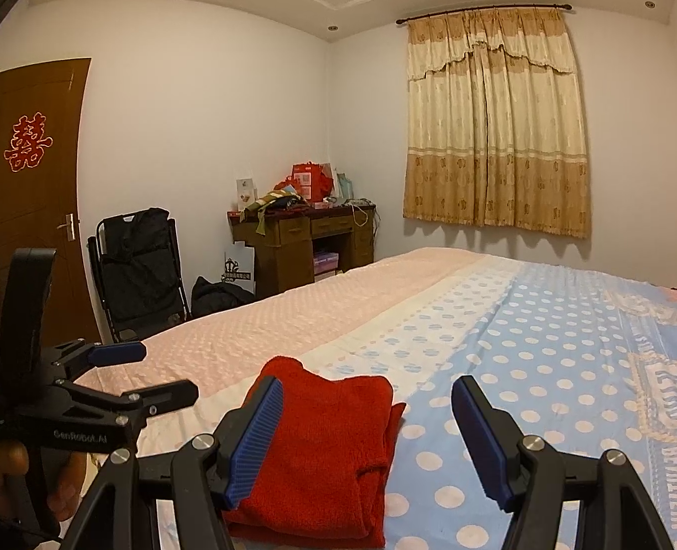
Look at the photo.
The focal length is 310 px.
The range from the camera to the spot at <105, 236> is 1479 millimeters.
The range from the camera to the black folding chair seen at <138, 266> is 1641 millimeters.
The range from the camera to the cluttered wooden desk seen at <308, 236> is 2193 millimeters.
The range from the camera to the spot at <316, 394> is 332 millimeters.
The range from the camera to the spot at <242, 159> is 2286 millimeters.
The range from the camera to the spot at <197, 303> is 1988 millimeters.
